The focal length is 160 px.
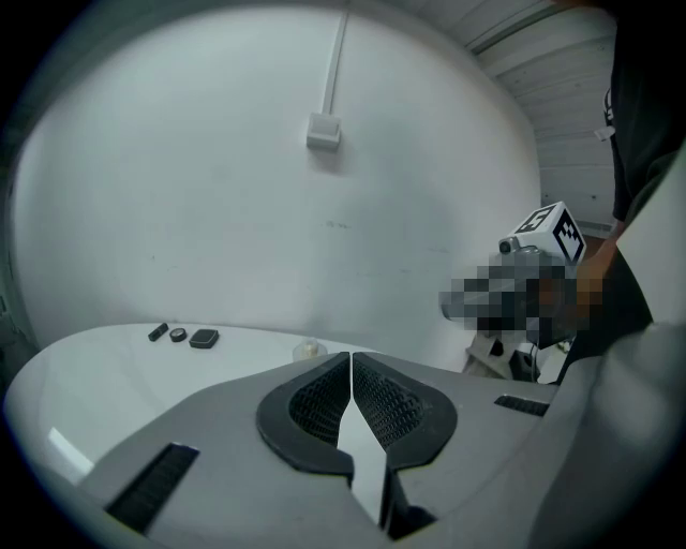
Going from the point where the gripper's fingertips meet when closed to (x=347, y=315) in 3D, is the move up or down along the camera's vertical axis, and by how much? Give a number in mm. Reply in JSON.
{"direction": "down", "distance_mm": 91}

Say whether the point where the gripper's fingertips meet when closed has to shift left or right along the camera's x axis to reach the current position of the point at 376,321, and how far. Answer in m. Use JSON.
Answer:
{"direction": "right", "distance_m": 0.110}

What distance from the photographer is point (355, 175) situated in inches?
17.47

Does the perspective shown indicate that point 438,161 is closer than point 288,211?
No

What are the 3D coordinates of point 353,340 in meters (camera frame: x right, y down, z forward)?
(0.029, 0.250, 0.583)

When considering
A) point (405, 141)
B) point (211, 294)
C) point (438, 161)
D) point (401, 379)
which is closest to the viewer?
point (401, 379)

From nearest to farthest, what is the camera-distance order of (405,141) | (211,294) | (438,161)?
(211,294)
(405,141)
(438,161)

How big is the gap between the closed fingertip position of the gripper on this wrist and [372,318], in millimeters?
496

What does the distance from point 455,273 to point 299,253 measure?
26.12 inches

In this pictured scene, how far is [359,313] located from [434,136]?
2.450 ft

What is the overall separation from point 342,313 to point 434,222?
0.48 m

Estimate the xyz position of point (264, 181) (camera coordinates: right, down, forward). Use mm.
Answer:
(-224, -256, 384)

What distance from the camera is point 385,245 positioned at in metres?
0.53

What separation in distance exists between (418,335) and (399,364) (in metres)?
0.70

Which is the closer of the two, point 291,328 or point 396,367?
point 396,367

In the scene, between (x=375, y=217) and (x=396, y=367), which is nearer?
(x=396, y=367)

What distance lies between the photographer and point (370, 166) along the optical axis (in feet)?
1.47

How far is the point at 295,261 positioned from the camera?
1.513 feet

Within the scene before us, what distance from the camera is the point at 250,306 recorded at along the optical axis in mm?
452

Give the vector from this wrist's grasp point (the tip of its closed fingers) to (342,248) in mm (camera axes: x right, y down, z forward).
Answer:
(-17, -133, 380)

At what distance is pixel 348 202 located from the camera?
1.510ft

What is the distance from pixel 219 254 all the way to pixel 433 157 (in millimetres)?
805

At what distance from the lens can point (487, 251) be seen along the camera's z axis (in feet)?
2.29

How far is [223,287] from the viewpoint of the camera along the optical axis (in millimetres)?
418

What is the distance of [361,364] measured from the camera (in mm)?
92

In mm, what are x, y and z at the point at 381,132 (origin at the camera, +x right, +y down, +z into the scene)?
(117, -466, 424)

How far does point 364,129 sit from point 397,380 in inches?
24.27
